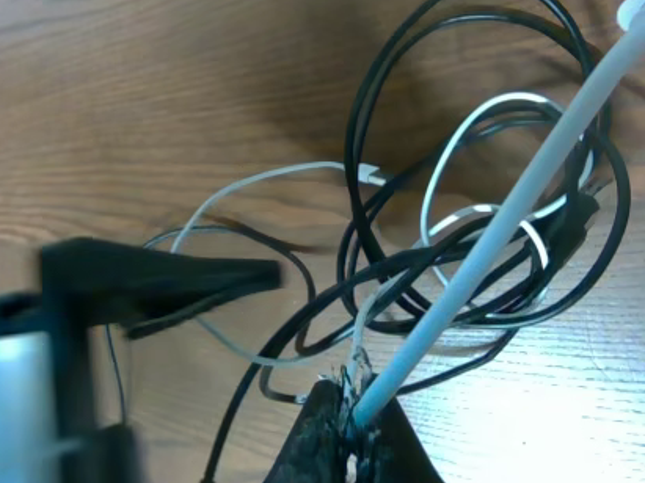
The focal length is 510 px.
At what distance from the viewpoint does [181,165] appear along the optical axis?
0.406m

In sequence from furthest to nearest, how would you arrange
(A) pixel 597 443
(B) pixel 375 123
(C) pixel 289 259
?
(C) pixel 289 259, (B) pixel 375 123, (A) pixel 597 443

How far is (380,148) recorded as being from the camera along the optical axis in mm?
308

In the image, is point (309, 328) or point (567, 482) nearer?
point (567, 482)

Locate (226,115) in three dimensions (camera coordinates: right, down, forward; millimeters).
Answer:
(-70, -92, 374)

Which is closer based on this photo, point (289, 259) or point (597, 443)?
point (597, 443)

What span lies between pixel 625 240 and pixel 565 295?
0.128ft

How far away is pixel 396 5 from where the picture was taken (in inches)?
11.50

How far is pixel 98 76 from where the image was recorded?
451mm

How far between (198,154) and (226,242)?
72 millimetres

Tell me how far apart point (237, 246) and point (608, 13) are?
10.69 inches

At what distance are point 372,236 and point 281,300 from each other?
9.6 cm

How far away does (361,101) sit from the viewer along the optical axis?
1.009 ft

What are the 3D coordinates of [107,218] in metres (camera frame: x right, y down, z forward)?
(-0.195, -0.021, 0.468)

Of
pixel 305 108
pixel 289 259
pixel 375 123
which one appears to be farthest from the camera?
pixel 289 259

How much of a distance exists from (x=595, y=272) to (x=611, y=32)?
0.114 metres

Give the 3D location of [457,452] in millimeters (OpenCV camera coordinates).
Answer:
(81, 127, 303)

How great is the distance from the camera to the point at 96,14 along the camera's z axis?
1.457ft

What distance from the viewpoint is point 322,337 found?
1.144 ft

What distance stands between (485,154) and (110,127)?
32.9 centimetres

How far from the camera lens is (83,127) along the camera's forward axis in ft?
1.547

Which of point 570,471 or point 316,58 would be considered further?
point 316,58

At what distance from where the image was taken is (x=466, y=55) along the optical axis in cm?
27.3
